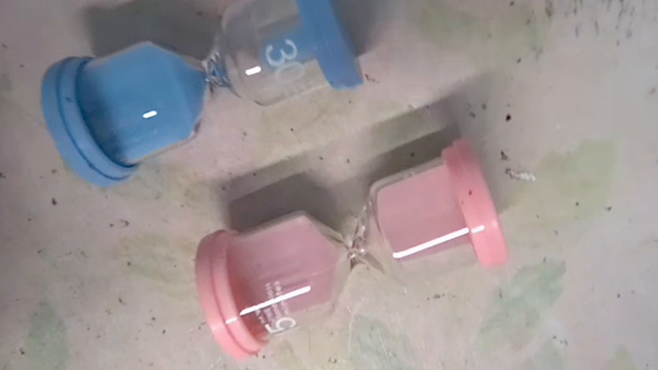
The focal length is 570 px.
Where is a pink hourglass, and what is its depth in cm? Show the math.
Pixel: (274, 274)
Edges: (202, 303), (492, 198)
Apparent size = √((492 - 202)² + (303 - 198)²) = 308 px
Actual size ≈ 10.4 cm
Depth = focal length · actual size / apparent size = 570 · 10.4 / 308 = 19.2 cm
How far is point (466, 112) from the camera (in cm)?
22.3
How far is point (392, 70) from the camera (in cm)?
22.3
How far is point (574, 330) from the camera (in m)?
0.231
